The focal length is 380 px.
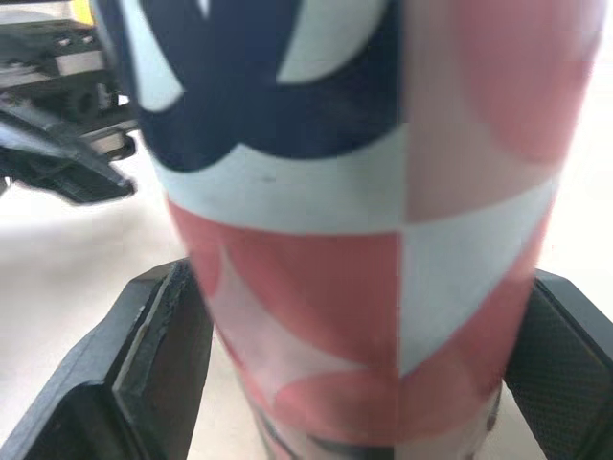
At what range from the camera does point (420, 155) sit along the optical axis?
0.046m

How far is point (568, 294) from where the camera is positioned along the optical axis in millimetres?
68

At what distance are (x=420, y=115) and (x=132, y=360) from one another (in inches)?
2.16

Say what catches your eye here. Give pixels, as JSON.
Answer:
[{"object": "tube", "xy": [364, 241]}]

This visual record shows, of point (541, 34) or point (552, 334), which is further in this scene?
point (552, 334)

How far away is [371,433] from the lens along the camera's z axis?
0.061 meters

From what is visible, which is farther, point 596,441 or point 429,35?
point 596,441

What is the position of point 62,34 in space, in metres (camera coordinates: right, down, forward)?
(-0.094, -0.077, 0.141)

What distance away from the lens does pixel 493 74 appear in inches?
1.70

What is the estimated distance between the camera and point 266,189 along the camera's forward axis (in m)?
0.053

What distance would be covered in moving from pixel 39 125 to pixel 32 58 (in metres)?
0.040

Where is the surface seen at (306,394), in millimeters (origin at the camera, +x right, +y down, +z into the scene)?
(0, 26, 60)

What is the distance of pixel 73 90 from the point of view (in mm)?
148

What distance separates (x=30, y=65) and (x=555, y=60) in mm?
165

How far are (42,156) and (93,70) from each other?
0.059 meters

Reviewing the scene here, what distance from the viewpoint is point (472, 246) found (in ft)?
0.173

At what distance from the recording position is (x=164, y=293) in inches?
2.71
